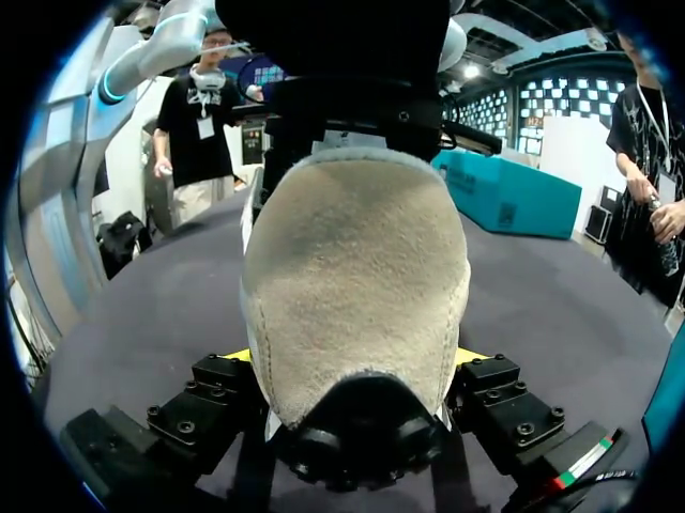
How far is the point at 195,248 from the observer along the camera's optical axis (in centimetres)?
28.7

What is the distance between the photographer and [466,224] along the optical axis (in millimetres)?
395

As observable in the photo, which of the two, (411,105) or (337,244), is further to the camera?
(411,105)

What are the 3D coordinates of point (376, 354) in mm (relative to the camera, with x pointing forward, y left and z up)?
(55, -5, -24)

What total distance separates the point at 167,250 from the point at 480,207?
57.7 cm

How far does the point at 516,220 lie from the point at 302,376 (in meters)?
0.455

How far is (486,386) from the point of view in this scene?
2.42 inches

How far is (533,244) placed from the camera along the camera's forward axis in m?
0.332

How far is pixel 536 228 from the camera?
362mm

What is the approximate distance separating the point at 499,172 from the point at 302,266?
399 mm

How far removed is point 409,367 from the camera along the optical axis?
57 millimetres

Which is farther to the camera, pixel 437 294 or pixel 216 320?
pixel 216 320

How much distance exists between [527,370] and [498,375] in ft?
0.341

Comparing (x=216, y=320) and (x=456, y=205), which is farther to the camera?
(x=456, y=205)

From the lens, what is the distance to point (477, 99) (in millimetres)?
4626

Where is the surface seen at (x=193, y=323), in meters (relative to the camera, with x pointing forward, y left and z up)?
(0.156, 0.146, -0.054)

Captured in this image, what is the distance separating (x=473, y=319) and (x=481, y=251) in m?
0.157

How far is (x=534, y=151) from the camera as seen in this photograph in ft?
13.170

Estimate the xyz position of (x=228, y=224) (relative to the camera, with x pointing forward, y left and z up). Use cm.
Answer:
(37.6, 24.5, 7.2)

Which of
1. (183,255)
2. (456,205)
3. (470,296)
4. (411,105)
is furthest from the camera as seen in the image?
(456,205)

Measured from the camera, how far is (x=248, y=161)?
4.021 m

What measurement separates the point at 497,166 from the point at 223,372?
0.437 metres

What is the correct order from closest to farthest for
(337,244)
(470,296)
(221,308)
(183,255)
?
(337,244), (221,308), (470,296), (183,255)
